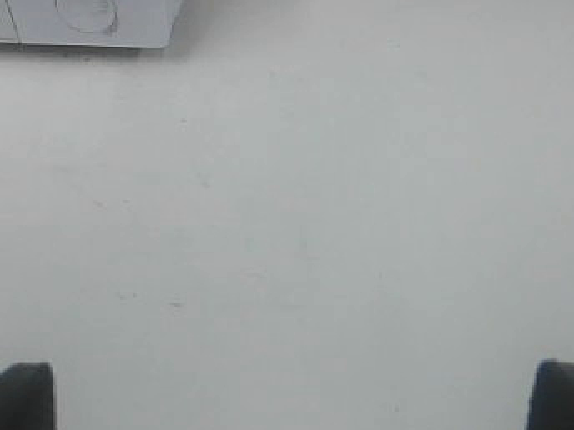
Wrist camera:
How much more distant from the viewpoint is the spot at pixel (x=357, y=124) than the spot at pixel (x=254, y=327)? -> 8.9 centimeters
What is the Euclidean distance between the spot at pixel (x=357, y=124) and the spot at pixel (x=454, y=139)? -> 5.8 centimeters
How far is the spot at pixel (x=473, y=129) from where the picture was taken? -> 49.4 centimeters
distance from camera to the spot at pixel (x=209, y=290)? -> 42.1 centimeters
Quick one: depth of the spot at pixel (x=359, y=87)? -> 51.8 centimeters
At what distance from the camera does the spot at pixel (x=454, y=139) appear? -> 48.9 centimeters
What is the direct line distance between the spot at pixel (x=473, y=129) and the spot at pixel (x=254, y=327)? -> 18.7 centimeters
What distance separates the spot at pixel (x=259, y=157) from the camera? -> 47.8 centimeters
